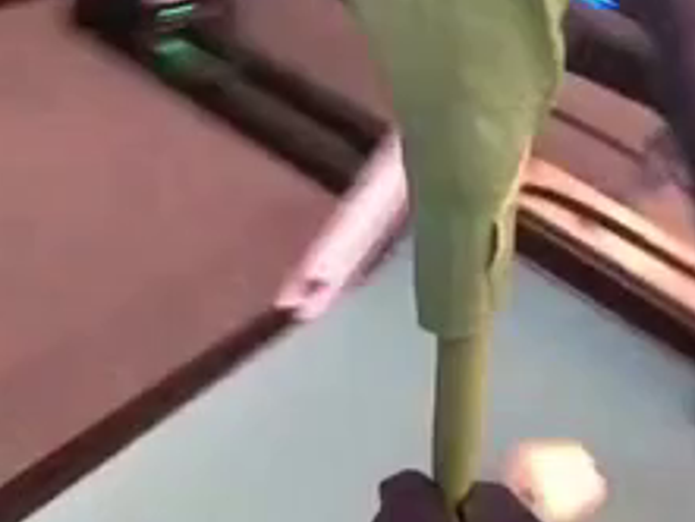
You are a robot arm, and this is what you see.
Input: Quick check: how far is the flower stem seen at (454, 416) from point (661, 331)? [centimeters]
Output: approximately 49.8cm
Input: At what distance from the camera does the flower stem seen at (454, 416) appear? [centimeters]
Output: approximately 10.2cm
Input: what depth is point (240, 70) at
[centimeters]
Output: approximately 67.1cm
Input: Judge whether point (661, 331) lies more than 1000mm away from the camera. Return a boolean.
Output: false
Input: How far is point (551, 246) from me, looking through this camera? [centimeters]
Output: approximately 60.6cm
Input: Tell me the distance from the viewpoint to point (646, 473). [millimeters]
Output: approximately 484mm
